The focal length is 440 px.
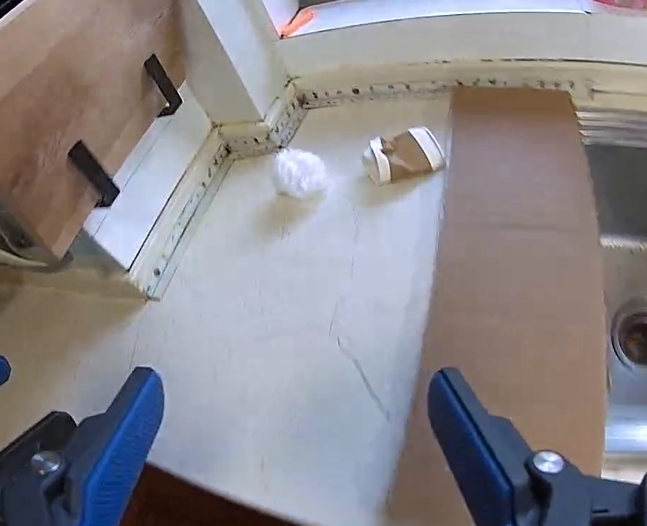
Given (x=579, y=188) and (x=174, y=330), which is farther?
(x=174, y=330)

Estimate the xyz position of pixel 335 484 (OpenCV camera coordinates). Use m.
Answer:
(0.012, 0.179, 0.322)

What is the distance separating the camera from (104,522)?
69mm

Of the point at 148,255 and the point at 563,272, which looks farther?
the point at 148,255

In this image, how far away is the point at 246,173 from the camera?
23.08 inches

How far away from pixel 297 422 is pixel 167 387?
0.509ft

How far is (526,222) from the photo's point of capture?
395mm

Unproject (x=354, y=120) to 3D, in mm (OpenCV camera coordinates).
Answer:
(45, -195, 579)

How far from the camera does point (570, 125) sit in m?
0.445

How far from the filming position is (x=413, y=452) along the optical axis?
0.312 metres

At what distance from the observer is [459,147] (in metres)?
0.475

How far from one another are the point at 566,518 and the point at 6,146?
381mm

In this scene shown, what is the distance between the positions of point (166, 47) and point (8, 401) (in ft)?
1.757

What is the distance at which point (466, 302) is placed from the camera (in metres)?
0.371

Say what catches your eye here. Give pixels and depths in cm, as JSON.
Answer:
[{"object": "wooden cutting board", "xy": [66, 101], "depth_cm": 31.9}, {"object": "crushed brown paper cup", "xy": [403, 155], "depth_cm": 48.7}, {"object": "long cardboard strip", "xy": [516, 265], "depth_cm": 37.4}, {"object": "crumpled white plastic wad", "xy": [299, 174], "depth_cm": 49.3}, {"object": "cream countertop", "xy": [280, 308], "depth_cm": 44.1}]

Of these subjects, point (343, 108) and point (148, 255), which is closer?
point (148, 255)

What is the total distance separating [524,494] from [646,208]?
0.596 meters

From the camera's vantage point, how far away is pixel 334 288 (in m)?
0.434
